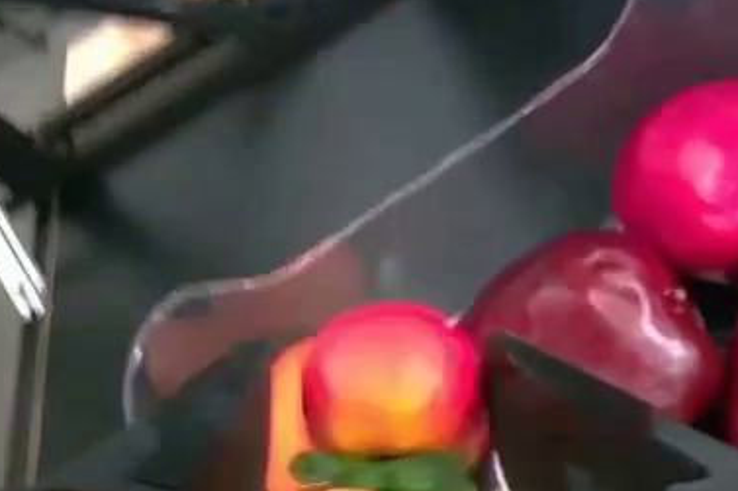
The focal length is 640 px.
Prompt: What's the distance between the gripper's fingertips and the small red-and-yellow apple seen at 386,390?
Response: 0.5 in

